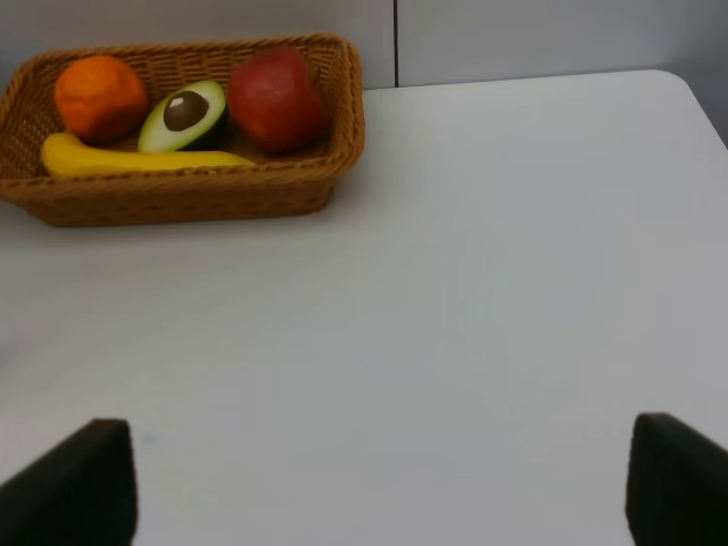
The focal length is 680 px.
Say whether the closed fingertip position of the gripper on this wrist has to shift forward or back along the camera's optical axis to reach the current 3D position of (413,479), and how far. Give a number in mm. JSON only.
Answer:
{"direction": "forward", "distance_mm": 268}

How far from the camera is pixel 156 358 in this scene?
45.5 cm

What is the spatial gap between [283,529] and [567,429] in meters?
0.172

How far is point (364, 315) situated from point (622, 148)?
0.919 feet

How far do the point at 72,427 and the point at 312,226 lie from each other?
221mm

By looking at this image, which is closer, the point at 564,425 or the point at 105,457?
the point at 105,457

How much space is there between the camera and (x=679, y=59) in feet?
2.157

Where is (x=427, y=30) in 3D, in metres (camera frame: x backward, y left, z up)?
(-0.623, -0.059, 0.223)

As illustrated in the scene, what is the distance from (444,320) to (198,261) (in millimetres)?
191

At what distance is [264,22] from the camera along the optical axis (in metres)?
0.614

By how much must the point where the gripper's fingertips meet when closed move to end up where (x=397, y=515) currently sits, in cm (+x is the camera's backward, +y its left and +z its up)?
(-25.4, -1.4, -9.9)

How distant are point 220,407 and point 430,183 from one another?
0.256 metres

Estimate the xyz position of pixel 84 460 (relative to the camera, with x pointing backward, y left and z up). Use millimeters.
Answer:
(-99, 40, -26)

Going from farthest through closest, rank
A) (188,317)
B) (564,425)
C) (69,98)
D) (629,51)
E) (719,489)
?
(629,51)
(69,98)
(188,317)
(564,425)
(719,489)

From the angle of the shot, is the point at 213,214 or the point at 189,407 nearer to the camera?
the point at 189,407

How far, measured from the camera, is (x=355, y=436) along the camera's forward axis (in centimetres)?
40.8

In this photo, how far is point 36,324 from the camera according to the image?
48.1 centimetres

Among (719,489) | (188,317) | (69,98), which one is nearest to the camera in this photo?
(719,489)

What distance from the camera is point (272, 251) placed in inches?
20.44

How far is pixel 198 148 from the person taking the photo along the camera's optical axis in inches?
22.33

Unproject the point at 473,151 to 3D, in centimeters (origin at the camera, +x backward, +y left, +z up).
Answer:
(-59.1, -9.6, 10.8)

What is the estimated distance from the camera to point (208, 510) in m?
0.381

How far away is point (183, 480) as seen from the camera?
394 millimetres

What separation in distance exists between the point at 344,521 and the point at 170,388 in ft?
0.472

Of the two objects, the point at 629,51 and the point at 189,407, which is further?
the point at 629,51

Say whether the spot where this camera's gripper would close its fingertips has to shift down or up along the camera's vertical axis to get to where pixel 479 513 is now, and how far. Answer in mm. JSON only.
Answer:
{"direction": "down", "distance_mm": 97}

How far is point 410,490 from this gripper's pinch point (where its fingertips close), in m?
0.278
